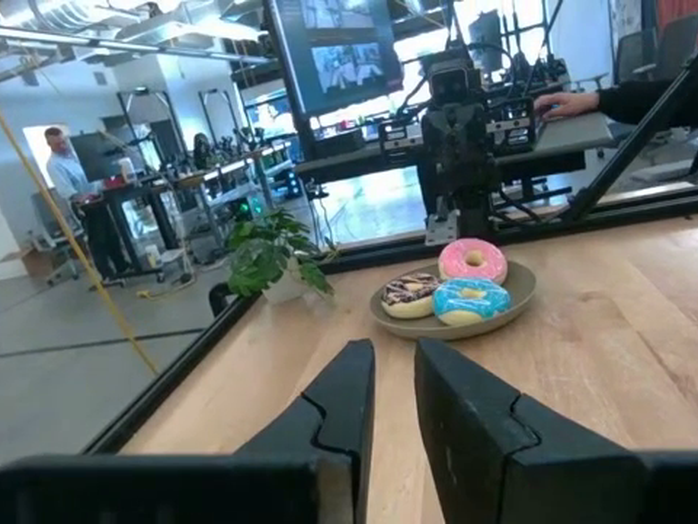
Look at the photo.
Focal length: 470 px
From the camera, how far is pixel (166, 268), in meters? around 3.92 metres
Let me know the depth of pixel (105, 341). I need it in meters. around 3.01 metres
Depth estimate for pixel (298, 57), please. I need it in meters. around 1.18 metres
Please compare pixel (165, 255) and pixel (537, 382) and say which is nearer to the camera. pixel (537, 382)
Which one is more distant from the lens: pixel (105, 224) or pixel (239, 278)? pixel (105, 224)
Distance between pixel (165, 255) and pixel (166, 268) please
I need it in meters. around 0.13 metres
